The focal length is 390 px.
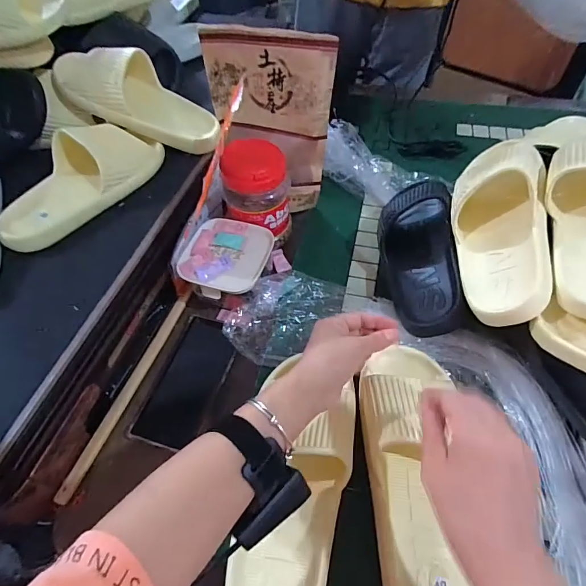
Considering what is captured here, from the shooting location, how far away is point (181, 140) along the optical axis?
54.7cm

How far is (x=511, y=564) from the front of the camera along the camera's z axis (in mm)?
228

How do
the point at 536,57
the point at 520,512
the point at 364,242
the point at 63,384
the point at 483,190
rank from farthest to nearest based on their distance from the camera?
the point at 536,57 > the point at 364,242 > the point at 483,190 > the point at 63,384 > the point at 520,512

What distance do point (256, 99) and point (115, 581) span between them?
0.547 metres

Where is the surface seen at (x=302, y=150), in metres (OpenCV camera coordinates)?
(0.014, -0.207, 0.574)

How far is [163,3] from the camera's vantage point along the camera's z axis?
80.0cm

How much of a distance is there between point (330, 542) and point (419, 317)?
0.253 metres

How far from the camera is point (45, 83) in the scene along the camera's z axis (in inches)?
21.10

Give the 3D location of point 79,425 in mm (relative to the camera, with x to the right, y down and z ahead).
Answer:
(-229, 142, 424)

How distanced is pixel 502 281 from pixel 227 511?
34.2cm

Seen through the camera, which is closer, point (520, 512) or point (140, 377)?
point (520, 512)

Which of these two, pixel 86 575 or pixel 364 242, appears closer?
pixel 86 575

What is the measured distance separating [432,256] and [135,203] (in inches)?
15.72

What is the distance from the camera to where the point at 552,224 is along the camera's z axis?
0.425 m

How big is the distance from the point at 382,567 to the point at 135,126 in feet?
1.926

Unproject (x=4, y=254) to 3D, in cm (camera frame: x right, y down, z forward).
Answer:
(-33.5, -4.5, 45.8)

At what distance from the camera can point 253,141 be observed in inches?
20.04

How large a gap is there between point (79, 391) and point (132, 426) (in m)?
0.071

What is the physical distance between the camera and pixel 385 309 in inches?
19.57

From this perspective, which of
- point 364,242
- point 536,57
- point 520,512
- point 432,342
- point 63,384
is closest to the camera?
point 520,512

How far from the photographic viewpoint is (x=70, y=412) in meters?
0.406

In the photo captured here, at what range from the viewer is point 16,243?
1.458 ft

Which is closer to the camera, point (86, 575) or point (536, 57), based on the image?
point (86, 575)
